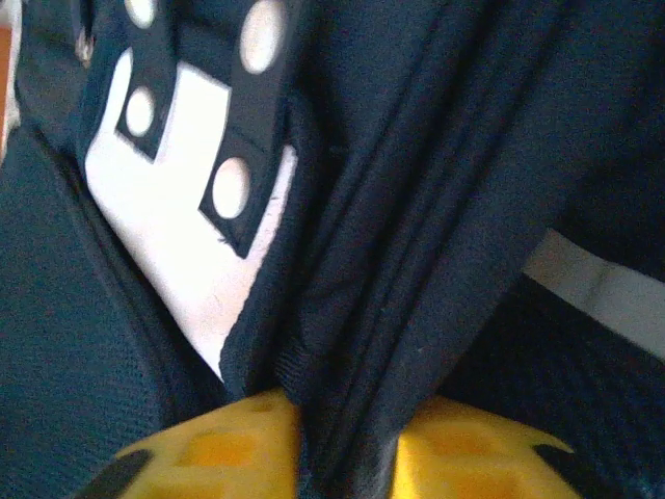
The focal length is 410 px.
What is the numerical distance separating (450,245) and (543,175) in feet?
0.061

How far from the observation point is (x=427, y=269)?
74 millimetres

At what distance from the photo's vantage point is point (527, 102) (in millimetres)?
65

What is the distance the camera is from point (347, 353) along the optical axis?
76 millimetres

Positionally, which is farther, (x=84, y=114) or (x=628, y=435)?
(x=84, y=114)

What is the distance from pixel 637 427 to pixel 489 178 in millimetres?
50

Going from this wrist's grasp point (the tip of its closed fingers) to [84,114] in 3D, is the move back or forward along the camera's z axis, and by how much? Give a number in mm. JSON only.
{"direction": "forward", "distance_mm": 64}

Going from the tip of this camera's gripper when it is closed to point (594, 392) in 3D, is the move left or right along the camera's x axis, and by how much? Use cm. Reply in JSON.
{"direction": "right", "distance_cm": 4.4}

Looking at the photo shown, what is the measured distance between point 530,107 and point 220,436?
0.075 metres

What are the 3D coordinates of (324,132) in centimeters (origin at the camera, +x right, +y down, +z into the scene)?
(-0.2, -2.4, 8.4)

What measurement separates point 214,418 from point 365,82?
0.226ft

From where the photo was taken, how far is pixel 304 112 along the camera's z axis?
84mm

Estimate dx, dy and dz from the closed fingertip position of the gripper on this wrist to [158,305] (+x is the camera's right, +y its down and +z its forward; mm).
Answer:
(-53, -19, 24)

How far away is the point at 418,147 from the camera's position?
0.240ft

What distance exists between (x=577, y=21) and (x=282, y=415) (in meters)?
0.082

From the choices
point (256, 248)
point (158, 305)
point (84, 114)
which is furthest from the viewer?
point (84, 114)

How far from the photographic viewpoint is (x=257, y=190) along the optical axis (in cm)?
9.6

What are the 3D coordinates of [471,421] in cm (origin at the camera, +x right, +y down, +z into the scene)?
(2.4, 3.0, 7.1)

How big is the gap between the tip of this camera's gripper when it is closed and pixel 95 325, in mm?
89

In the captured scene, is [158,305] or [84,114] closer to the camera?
[158,305]

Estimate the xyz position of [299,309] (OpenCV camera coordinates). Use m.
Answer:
(-0.007, 0.012, 0.078)

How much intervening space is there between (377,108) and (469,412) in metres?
0.058

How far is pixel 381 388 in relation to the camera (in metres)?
0.072

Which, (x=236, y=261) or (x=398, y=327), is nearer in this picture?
(x=398, y=327)

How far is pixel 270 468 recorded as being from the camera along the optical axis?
6.1cm

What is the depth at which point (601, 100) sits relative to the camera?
0.062 m

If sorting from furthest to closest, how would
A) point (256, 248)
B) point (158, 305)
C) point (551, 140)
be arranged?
point (158, 305)
point (256, 248)
point (551, 140)
